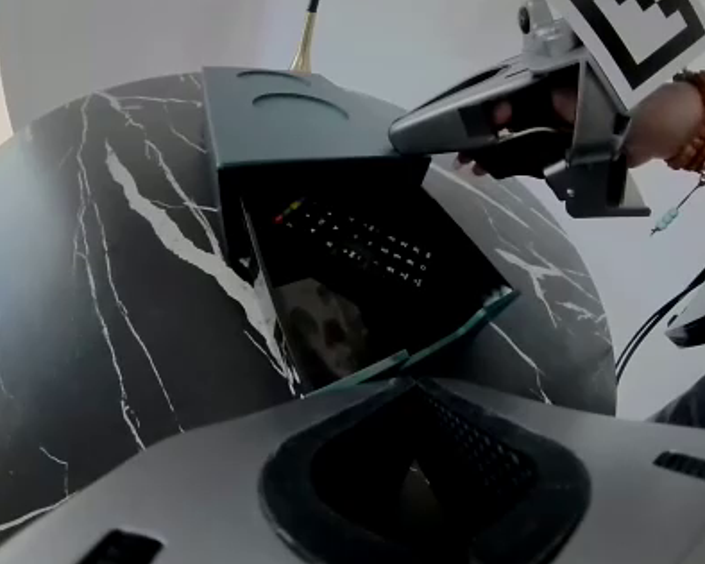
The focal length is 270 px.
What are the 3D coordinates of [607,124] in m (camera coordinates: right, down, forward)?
(0.116, -0.072, 0.076)

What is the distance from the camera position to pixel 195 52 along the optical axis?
3.177 ft

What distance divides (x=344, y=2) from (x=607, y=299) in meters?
0.943

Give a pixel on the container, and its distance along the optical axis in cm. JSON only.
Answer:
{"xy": [228, 201], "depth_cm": 14.3}

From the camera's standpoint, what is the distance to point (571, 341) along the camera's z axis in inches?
7.34

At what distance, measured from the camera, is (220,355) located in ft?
0.461

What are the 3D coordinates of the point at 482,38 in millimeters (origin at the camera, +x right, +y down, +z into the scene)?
(227, -464, 349)

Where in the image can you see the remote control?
(356, 246)

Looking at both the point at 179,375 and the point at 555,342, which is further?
the point at 555,342

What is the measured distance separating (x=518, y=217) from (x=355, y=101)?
0.828 ft

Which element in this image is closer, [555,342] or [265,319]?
[265,319]

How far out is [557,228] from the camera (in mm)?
319

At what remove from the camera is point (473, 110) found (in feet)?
0.386

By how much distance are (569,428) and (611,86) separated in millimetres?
136

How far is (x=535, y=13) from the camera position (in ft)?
0.278

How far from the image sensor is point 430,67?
452 millimetres

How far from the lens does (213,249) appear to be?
0.182 metres

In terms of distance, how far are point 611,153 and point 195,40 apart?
159.8 centimetres

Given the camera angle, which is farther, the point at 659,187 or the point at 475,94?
the point at 659,187
